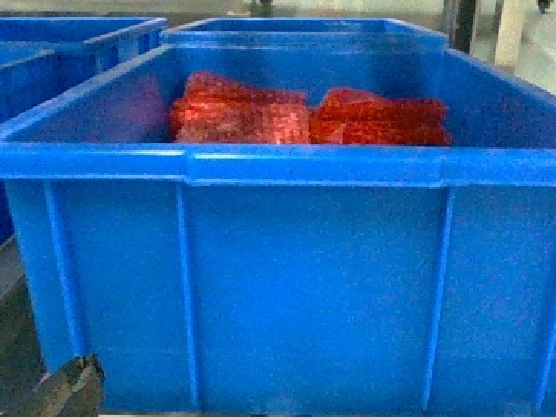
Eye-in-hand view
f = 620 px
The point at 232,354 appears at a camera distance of 34.6 cm.
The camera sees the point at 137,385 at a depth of 35.9 cm.
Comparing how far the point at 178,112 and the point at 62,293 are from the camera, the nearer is the point at 62,293.
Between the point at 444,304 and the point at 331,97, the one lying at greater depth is the point at 331,97.
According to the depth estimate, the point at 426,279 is 32.2 cm from the camera.
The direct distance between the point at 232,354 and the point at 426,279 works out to 11.6 cm.
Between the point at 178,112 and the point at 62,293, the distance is 38.0 cm.
